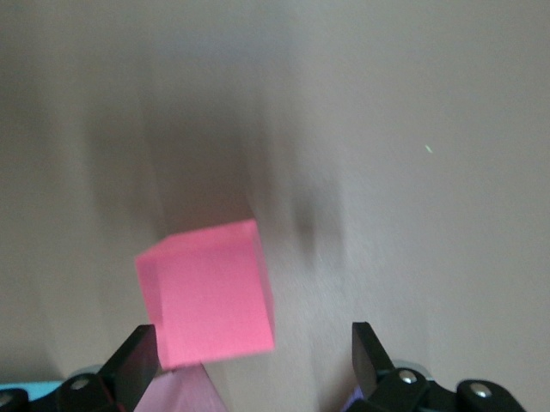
For the TCP to aim directly at the red foam cube seen at (210,296), the required in-plane correction is 0.022m left and 0.015m up.
